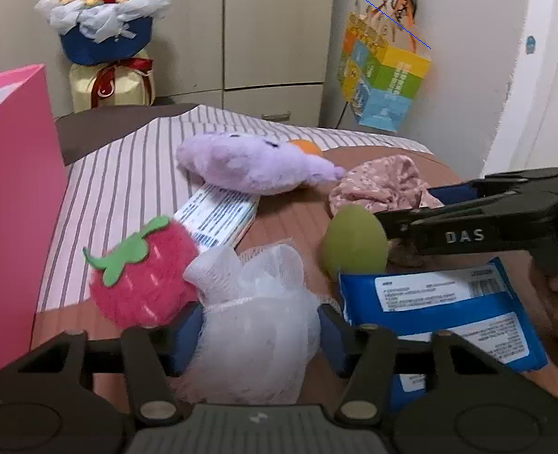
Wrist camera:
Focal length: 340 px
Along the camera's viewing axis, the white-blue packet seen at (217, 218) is 21.4 centimetres out.
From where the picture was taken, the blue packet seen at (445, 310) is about 17.4 centimetres away.
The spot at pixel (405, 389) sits 14.2 centimetres from the camera.
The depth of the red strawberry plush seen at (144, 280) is 14.8 centimetres.
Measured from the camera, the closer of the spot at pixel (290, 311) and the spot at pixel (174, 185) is the spot at pixel (290, 311).
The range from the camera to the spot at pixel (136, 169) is 28.3 centimetres.
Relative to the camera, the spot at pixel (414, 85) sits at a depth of 64.8 centimetres.
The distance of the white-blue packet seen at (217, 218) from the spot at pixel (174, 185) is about 7.8 centimetres.
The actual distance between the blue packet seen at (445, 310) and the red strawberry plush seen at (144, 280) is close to 16.1 centimetres.
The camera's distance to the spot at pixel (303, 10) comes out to 88.4 centimetres.
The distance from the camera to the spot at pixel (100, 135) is 34.1 centimetres.
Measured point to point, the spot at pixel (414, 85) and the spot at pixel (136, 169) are 60.9 centimetres apart.
